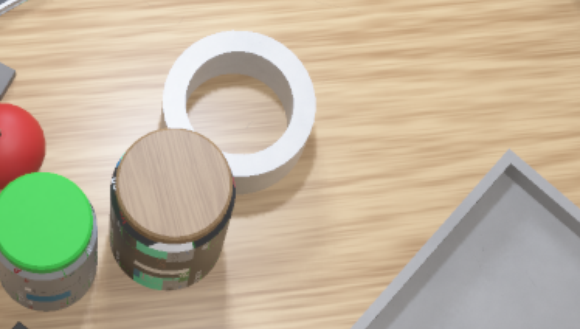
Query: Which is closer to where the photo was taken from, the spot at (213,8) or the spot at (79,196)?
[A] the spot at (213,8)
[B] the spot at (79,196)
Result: [B] the spot at (79,196)
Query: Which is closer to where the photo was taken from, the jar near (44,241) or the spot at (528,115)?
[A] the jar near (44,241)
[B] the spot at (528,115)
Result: [A] the jar near (44,241)
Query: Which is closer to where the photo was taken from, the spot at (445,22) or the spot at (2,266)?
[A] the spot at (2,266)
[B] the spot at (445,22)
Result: [A] the spot at (2,266)
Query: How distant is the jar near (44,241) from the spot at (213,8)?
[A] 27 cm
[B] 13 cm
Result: [A] 27 cm
